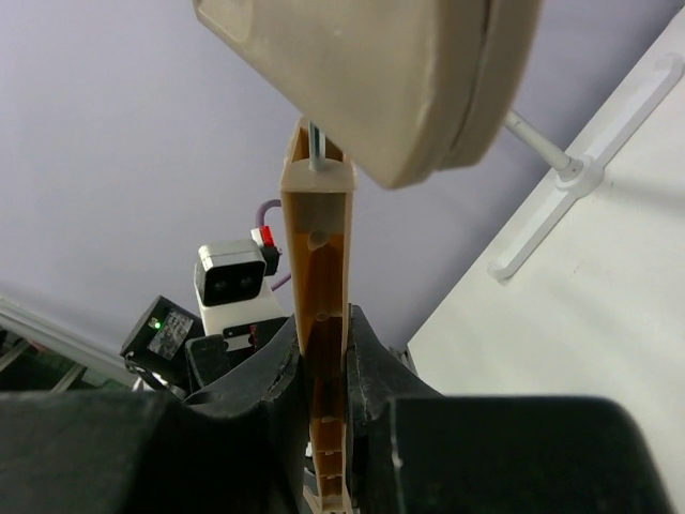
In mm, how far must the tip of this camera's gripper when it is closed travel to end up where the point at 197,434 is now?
108

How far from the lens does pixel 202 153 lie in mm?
687

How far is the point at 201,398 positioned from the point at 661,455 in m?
0.418

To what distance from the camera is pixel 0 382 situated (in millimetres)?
2208

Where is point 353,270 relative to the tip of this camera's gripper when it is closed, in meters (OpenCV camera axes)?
(0.022, 0.000, 0.630)

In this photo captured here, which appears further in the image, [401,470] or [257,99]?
[257,99]

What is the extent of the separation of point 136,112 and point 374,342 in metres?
0.693

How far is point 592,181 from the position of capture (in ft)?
1.888

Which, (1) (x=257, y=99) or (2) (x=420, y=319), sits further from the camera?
(2) (x=420, y=319)

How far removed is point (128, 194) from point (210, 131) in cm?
17.8

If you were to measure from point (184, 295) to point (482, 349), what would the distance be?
52.5 centimetres

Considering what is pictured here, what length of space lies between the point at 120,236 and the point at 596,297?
28.66 inches

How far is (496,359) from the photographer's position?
57.5 cm

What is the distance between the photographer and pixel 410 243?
0.766 metres

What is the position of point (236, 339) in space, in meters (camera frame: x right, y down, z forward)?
(-0.075, 0.055, 0.291)

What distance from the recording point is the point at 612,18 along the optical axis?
649 mm

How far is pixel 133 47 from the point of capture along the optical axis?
627mm

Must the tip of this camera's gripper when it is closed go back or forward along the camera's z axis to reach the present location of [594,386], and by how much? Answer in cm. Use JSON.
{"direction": "forward", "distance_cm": 27.8}

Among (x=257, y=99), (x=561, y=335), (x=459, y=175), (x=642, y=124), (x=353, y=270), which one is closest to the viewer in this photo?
(x=561, y=335)

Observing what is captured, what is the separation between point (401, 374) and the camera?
86 millimetres

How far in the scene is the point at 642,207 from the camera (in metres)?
0.493

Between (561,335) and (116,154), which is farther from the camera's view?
(116,154)

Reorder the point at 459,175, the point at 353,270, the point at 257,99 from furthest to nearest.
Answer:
the point at 353,270
the point at 459,175
the point at 257,99

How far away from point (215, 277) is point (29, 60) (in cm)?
60.4

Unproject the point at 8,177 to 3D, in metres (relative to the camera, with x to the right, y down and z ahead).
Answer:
(-0.552, -0.136, 0.685)

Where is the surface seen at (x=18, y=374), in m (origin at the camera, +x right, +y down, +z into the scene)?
(-1.803, 0.631, 2.312)

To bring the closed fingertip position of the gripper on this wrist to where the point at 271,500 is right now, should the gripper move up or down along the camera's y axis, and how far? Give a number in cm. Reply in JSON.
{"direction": "down", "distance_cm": 2.1}
